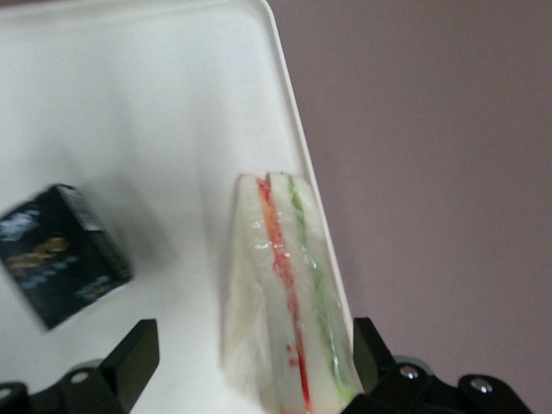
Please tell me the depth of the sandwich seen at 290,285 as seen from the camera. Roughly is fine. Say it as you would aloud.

Two hundred forty-three millimetres.

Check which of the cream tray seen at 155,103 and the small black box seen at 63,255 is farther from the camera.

The cream tray.

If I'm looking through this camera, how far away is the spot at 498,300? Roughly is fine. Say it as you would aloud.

Two hundred seventy-one millimetres.

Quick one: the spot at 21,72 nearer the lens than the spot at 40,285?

No.

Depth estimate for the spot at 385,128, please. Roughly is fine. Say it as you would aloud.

Two hundred sixty-four millimetres.

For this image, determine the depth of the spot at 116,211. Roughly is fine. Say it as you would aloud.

Two hundred thirty-six millimetres.

